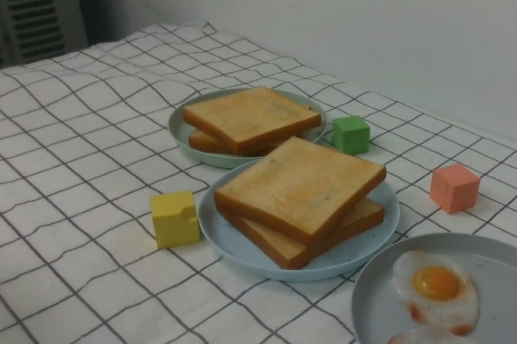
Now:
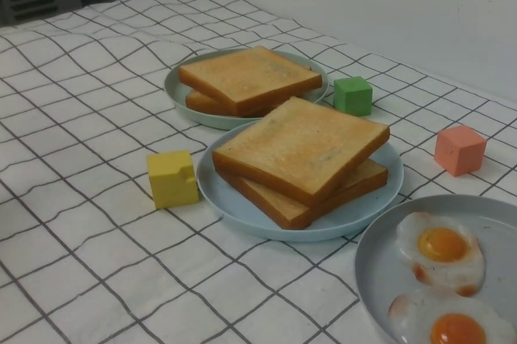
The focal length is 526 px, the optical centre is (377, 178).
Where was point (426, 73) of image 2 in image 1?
[422, 111]
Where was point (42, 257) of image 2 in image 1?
[47, 297]
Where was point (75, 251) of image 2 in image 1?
[79, 291]
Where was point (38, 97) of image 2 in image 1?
[45, 136]
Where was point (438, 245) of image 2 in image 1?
[433, 283]
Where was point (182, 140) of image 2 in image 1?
[184, 179]
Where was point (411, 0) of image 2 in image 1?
[407, 41]
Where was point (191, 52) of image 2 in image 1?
[194, 91]
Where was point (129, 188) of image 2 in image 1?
[132, 228]
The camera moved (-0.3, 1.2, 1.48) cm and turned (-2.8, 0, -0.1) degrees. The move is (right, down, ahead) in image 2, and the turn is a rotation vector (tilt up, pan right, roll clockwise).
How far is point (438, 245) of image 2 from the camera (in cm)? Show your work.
Match in image 1: (433, 283)
Lens distortion: small
Without the rotation = (433, 283) rotated by (2.8, 0, 0.1) degrees = (432, 257)
Shift in y = 257 - 245 = 12 px
Pixels from centre = 257 - 178 = 79 px
Depth = (focal length * move down - pixels from centre * move ahead) / shift = (526 * 1.2 - 79 * 1.48) / 12 = (631.2 - 116.92) / 12 = 514.28 / 12 = 42.9 cm
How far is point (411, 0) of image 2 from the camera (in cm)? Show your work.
Match in image 1: (407, 41)
Lens distortion: small
Without the rotation = (407, 41) rotated by (2.8, 0, 0.1) degrees = (408, 13)
Shift in y = 13 - 0 = 13 px
Pixels from centre = 13 - 178 = -165 px
Depth = (focal length * move down - pixels from centre * move ahead) / shift = (526 * 1.2 - (-165) * 1.48) / 13 = (631.2 - (-244.2)) / 13 = 875.4 / 13 = 67.3 cm
